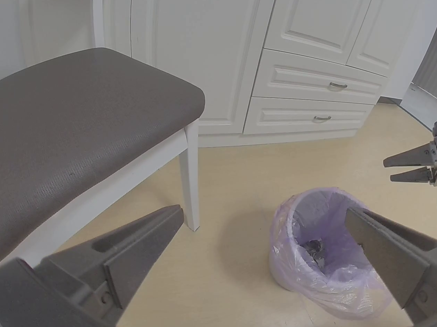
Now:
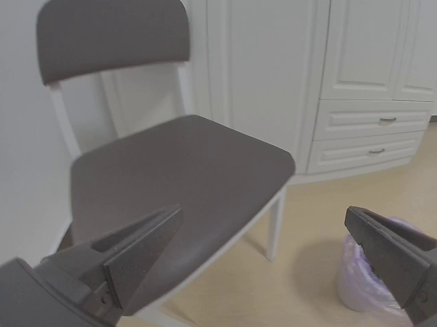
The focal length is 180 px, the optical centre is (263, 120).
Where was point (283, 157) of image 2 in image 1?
[192, 92]
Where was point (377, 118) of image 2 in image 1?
[327, 82]
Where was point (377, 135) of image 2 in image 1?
[325, 101]
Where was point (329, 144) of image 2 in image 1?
[270, 103]
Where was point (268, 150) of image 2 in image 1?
[173, 83]
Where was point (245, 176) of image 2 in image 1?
[124, 110]
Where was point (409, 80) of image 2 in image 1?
[366, 48]
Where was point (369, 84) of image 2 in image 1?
[322, 42]
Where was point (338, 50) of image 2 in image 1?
out of view
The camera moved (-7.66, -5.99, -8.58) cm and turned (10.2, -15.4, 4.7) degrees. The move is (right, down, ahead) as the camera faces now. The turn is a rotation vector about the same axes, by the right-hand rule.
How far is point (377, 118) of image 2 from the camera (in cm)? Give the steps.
Same point in image 1: (327, 82)
Lens distortion: too large to triangulate
Depth by eye ≈ 75.3 cm
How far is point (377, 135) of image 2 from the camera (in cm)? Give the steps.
Same point in image 1: (325, 101)
Lens distortion: too large to triangulate
Depth by eye ≈ 80.1 cm
